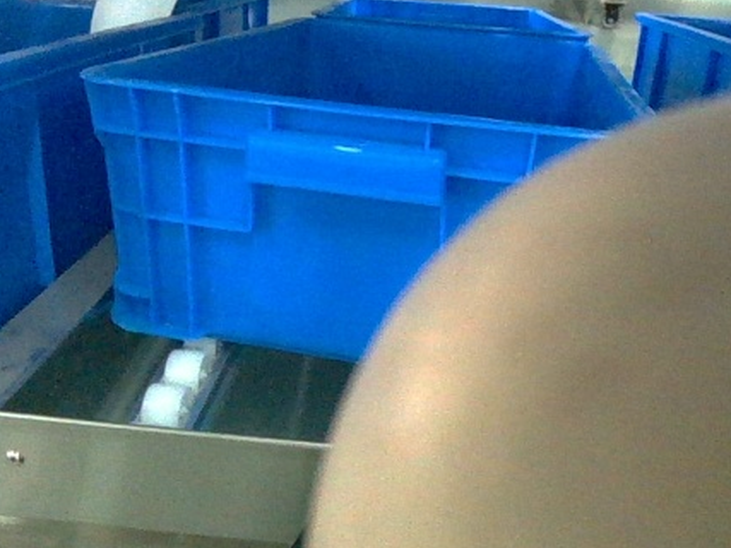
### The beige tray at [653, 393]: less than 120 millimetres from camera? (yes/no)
yes

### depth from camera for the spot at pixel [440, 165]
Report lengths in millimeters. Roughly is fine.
339 millimetres

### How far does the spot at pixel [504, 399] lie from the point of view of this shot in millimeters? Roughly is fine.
60 millimetres

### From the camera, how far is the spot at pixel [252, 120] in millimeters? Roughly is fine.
364 millimetres

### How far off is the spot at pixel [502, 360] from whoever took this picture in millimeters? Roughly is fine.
63 millimetres

